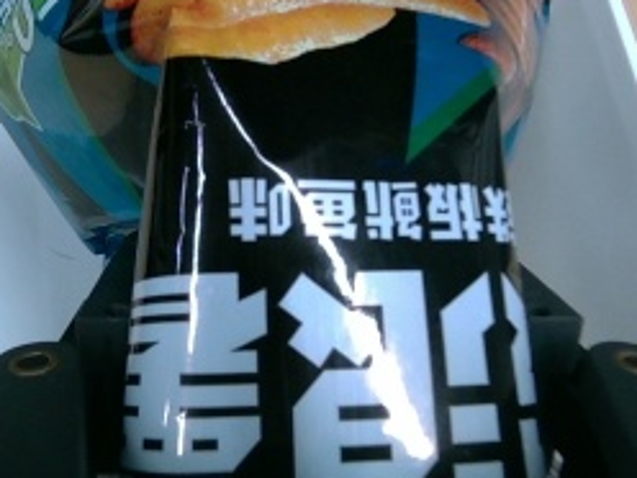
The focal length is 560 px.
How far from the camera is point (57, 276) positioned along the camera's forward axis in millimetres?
171

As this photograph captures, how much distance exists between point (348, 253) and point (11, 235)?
145mm

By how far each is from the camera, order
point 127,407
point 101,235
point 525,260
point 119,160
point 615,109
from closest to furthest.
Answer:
point 127,407 < point 119,160 < point 101,235 < point 615,109 < point 525,260

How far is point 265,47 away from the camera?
0.067m

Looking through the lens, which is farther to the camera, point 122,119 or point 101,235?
point 101,235

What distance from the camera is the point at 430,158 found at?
0.070 m

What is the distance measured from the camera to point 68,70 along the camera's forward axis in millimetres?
75

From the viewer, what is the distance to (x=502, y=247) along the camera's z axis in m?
0.071

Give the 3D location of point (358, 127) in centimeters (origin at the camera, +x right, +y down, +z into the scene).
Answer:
(0.5, -1.3, 6.8)

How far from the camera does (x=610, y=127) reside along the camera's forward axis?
168mm

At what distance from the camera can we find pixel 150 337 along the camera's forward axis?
6.3 centimetres

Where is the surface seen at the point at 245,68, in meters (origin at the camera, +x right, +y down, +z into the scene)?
(-0.009, -0.021, 0.066)

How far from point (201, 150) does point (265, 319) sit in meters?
0.021

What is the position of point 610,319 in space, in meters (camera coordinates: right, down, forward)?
(0.085, 0.024, 0.174)

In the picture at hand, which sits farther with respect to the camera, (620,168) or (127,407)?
(620,168)

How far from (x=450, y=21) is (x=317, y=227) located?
33 millimetres

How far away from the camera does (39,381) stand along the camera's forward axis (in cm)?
6.3

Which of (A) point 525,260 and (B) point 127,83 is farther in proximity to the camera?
(A) point 525,260

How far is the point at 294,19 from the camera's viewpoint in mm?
68

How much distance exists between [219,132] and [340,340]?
2.8cm

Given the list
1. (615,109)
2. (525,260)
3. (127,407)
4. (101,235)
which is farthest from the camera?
(525,260)

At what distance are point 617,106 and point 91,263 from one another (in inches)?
6.47

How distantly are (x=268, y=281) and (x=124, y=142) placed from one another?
0.036m
